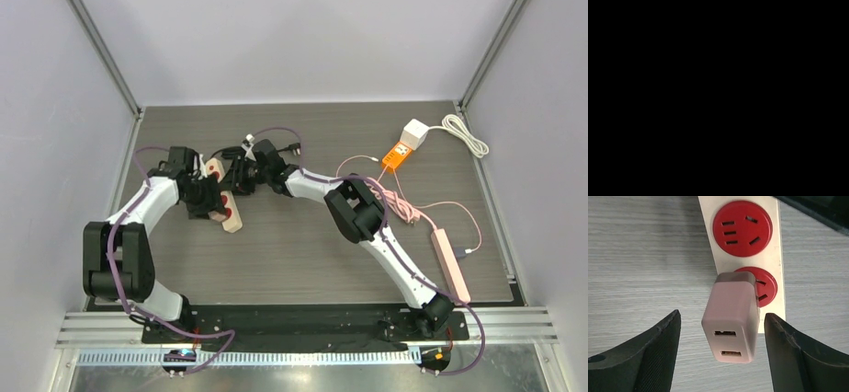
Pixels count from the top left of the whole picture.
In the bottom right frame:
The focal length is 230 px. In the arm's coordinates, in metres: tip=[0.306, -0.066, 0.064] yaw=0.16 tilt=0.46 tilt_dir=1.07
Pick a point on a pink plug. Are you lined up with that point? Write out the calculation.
Pink plug: at (730, 321)
Spot straight below the gripper: (724, 314)
Gap right in the image ≈ -0.005 m (measured in the arm's xy plane; from this camera angle, the point appears right of the landing spot)
Gap up in the image ≈ 0.018 m (measured in the arm's xy plane; from this camera angle, the point appears below the landing spot)
Image right, in the arm's axes = (cos(yaw), sin(yaw)) = (cos(0.16), sin(0.16)) = (0.987, 0.159)
Image up, in the arm's axes = (-sin(yaw), cos(yaw)) = (-0.159, 0.987)
Move = gap right × image right + gap up × image up = -0.005 × (0.987, 0.159) + 0.018 × (-0.159, 0.987) = (-0.008, 0.017) m
New position = tip + move = (0.306, -0.066) + (-0.008, 0.017) = (0.298, -0.049) m
Distance to move = √((-0.008)² + 0.017²) = 0.019 m
Lined up (within 0.02 m)? 0.019 < 0.02, so yes
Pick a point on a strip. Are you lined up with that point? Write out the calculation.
Strip: at (707, 210)
Spot straight below the gripper: (724, 314)
Gap right in the image ≈ -0.005 m
Gap up in the image ≈ 0.064 m
Image right, in the arm's axes = (cos(yaw), sin(yaw)) = (cos(0.16), sin(0.16)) = (0.987, 0.159)
Image up, in the arm's axes = (-sin(yaw), cos(yaw)) = (-0.159, 0.987)
Move = gap right × image right + gap up × image up = -0.005 × (0.987, 0.159) + 0.064 × (-0.159, 0.987) = (-0.015, 0.062) m
New position = tip + move = (0.306, -0.066) + (-0.015, 0.062) = (0.291, -0.004) m
Distance to move = √((-0.015)² + 0.062²) = 0.064 m
Lined up (within 0.02 m)? 0.064 ≥ 0.02, so no
